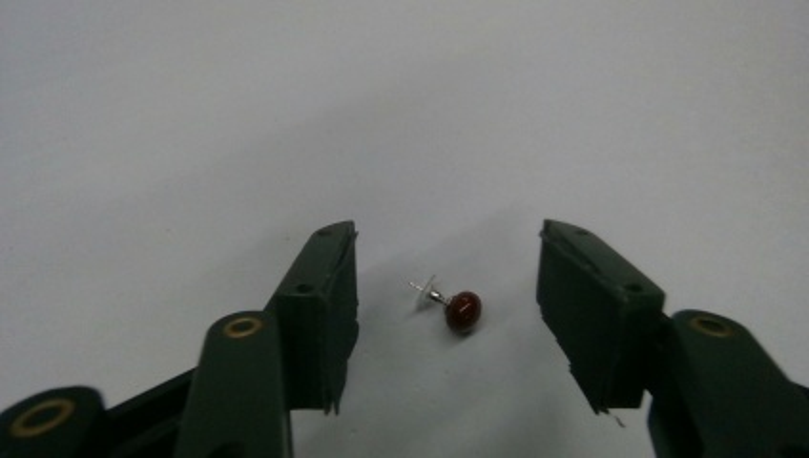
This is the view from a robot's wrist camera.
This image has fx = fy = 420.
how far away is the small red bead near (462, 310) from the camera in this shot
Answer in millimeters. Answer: 112
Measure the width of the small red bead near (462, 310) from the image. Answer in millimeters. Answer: 11
